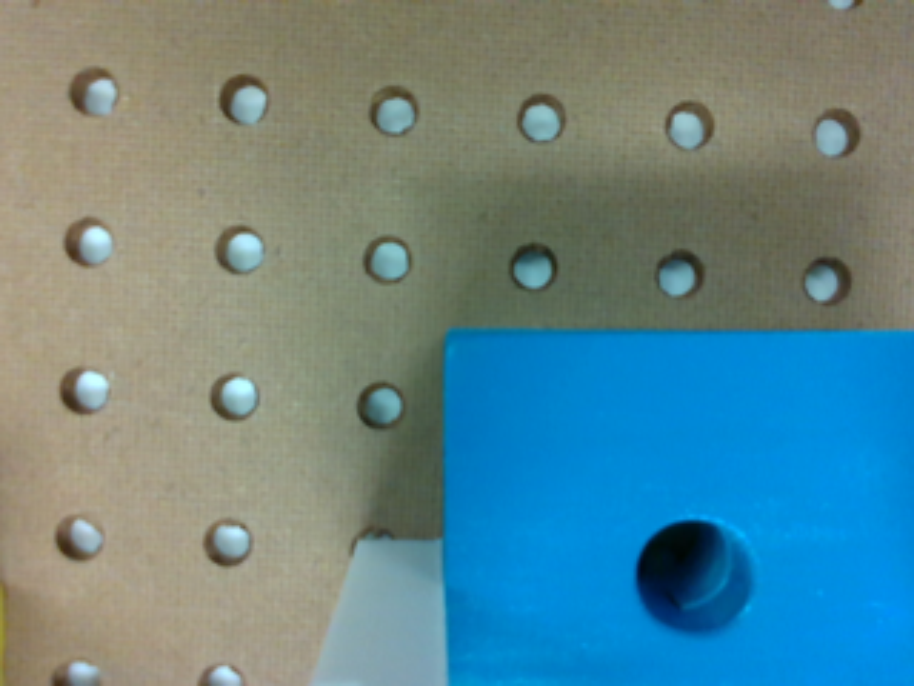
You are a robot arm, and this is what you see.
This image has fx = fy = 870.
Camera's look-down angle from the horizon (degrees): 88 deg
